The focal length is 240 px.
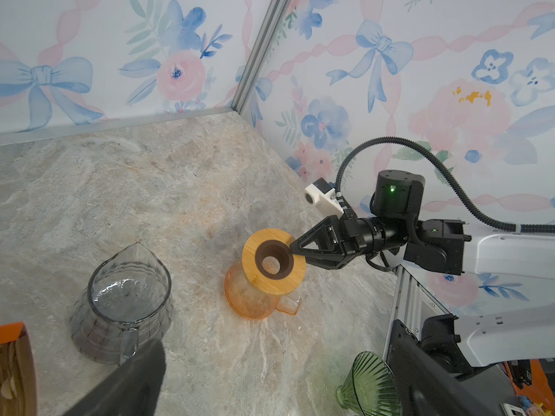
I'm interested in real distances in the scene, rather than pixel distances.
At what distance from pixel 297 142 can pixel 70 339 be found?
0.683 metres

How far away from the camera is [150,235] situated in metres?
0.403

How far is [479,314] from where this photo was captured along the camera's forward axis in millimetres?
679

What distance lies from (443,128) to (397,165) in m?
0.129

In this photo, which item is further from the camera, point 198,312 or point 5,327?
point 198,312

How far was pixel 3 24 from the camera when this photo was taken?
324 mm

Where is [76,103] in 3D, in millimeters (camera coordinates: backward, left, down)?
(-454, 374, -182)

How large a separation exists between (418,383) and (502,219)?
2.297 ft

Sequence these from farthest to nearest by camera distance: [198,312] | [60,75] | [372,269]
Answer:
[372,269], [60,75], [198,312]

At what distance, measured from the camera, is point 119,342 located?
0.256m

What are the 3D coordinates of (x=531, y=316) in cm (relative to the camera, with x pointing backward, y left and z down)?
(-35.4, -38.9, 15.6)

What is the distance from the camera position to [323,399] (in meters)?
0.382

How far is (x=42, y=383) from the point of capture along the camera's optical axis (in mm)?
249

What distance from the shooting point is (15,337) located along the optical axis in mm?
188

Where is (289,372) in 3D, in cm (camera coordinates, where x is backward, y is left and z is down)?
(-38.2, -2.0, 25.1)

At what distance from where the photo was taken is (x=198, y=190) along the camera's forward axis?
0.511 m

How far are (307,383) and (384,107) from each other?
60.8 centimetres

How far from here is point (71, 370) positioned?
26.4 cm

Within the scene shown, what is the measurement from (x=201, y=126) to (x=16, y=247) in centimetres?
44.3

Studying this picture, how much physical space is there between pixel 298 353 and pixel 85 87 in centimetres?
59.4

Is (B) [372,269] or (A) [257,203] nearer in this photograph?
(A) [257,203]

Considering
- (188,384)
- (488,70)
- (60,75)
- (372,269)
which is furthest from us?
(372,269)
